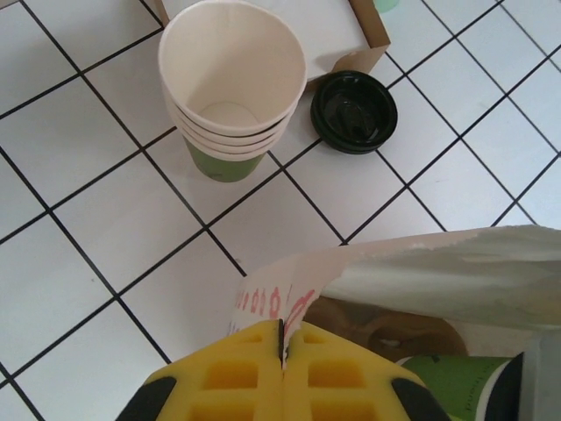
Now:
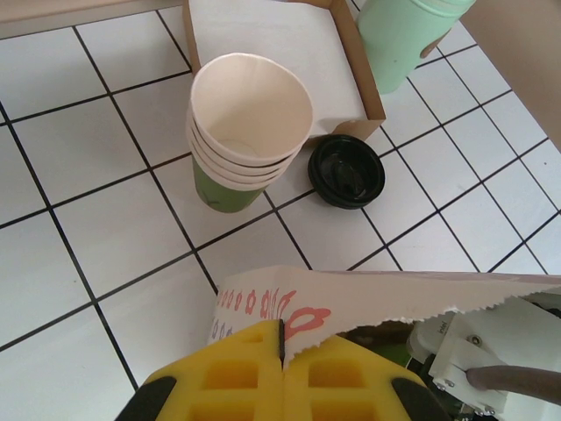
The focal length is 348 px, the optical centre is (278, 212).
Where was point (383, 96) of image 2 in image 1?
[384, 16]
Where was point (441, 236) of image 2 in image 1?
[466, 164]
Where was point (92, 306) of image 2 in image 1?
[115, 301]
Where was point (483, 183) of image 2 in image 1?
[508, 96]
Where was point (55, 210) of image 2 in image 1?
[55, 211]
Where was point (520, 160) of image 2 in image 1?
[549, 60]
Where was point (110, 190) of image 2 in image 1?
[106, 180]
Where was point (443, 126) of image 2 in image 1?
[457, 37]
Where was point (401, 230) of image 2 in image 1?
[421, 166]
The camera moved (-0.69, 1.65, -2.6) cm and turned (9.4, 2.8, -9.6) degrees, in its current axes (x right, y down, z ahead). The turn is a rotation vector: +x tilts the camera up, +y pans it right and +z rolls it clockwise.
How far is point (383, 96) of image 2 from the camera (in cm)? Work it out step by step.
Same point in image 1: (384, 16)
Lens distortion: small
Corrected for the turn = (384, 16) rotated by (-9.4, -2.8, 9.6) degrees = (383, 104)
Shift in y = 104 - 96 = 8 px, too small to triangulate
Depth by eye ≈ 49.6 cm
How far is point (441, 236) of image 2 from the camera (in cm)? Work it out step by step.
Same point in image 1: (466, 164)
Lens distortion: small
Corrected for the turn = (466, 164) rotated by (-9.4, -2.8, 9.6) degrees = (445, 251)
Shift in y = 251 - 236 = 15 px
Pixels from centre = 251 - 212 = 39 px
Depth = (focal length × move down - pixels from centre × move ahead) / shift = (348 × 1.65 - 39 × (-2.6)) / 15 = (574.2 - (-101.4)) / 15 = 675.6 / 15 = 45.0 cm
